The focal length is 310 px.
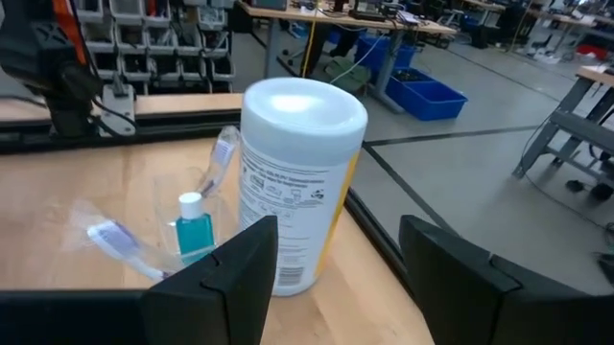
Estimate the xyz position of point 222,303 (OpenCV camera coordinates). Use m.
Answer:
(-0.016, 0.024, 0.057)

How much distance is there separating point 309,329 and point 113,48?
6.555 ft

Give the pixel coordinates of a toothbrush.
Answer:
(113, 239)

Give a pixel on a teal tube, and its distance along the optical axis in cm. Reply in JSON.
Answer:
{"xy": [193, 228], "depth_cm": 31.9}

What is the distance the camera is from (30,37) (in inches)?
14.89

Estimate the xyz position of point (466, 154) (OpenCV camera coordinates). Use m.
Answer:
(1.283, -0.157, 2.506)

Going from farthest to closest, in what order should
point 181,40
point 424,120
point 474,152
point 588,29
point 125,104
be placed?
point 588,29 > point 424,120 > point 474,152 > point 181,40 > point 125,104

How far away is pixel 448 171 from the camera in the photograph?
226.2cm

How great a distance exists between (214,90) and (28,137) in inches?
69.13

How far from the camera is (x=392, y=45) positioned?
2794mm

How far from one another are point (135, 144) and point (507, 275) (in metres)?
0.569

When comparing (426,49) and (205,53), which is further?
(426,49)

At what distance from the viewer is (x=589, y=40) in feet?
16.591

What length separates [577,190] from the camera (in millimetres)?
2337

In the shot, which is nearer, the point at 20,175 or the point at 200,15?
the point at 20,175

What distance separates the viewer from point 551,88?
4558mm

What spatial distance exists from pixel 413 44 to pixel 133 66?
101.18 inches

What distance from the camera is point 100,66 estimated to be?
178.8 cm

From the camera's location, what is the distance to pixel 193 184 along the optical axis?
467 millimetres
